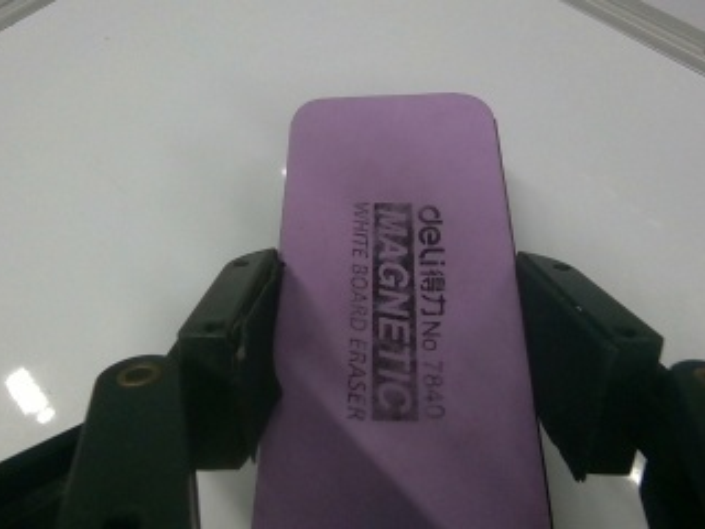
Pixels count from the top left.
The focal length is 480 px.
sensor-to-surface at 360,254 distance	8.8cm.
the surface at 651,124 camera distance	15.1cm.
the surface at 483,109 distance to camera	10.0cm.
